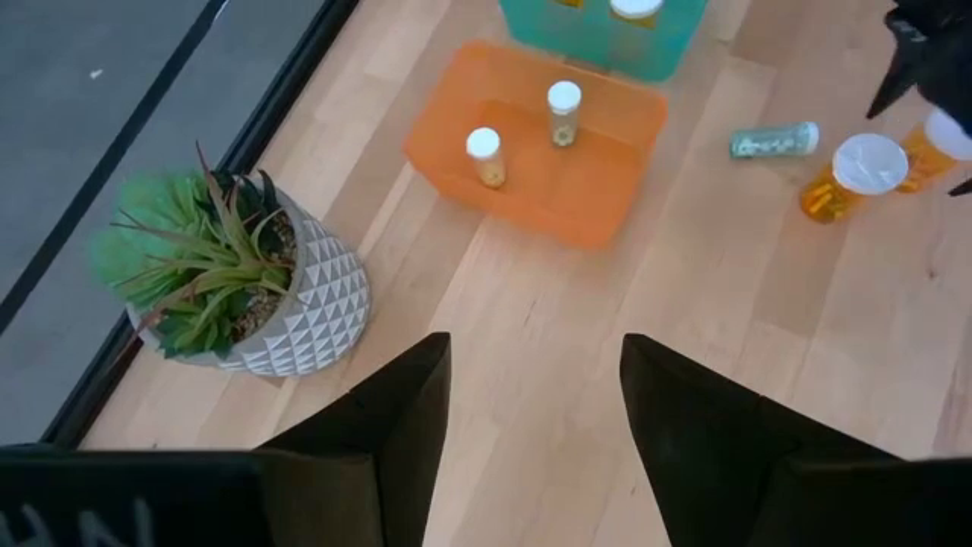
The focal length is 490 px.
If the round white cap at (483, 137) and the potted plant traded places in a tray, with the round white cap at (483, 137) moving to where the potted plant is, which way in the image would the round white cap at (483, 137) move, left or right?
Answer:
left
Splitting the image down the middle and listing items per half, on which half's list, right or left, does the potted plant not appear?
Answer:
right
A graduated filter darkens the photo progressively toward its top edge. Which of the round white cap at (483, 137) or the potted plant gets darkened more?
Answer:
the round white cap
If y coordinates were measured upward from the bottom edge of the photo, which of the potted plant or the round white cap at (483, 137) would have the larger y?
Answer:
the round white cap
